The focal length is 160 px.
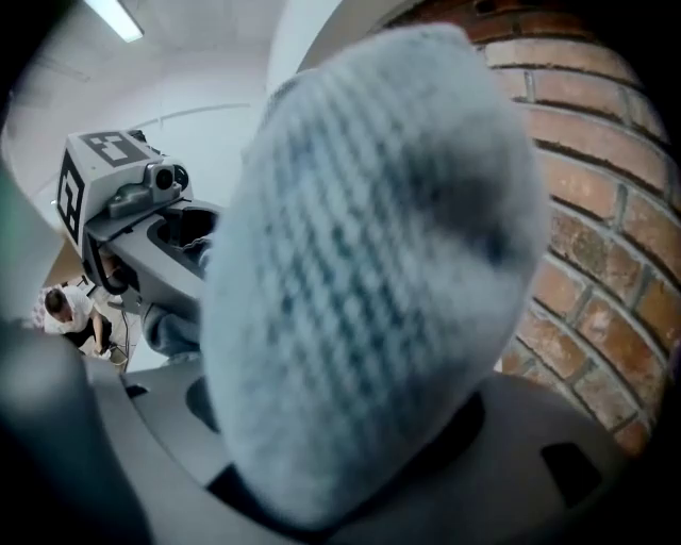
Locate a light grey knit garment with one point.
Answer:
(372, 278)

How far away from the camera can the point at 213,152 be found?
1.42 m
